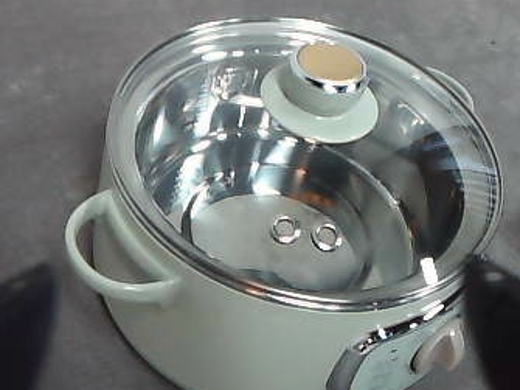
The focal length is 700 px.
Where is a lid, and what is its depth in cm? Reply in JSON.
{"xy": [295, 157], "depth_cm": 53.7}
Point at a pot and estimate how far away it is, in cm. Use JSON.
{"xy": [291, 212], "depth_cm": 54.2}
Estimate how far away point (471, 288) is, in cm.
13.0
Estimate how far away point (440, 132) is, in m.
0.480
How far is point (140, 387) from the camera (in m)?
0.438
